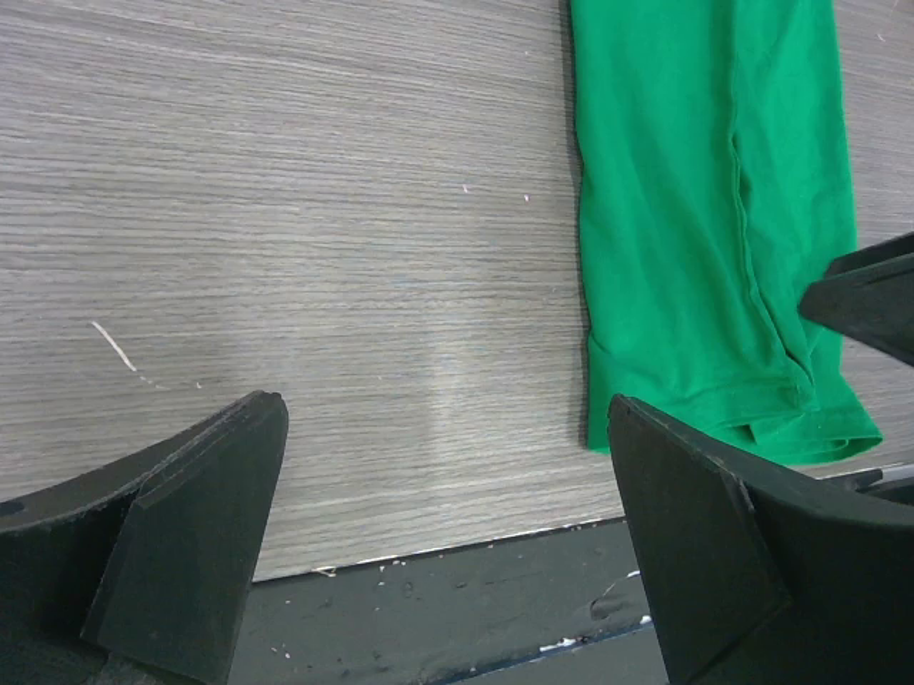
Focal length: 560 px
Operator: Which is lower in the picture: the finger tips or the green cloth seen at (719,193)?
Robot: the finger tips
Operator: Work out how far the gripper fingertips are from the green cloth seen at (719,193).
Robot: 26.3 cm
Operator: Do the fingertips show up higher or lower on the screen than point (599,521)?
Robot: higher
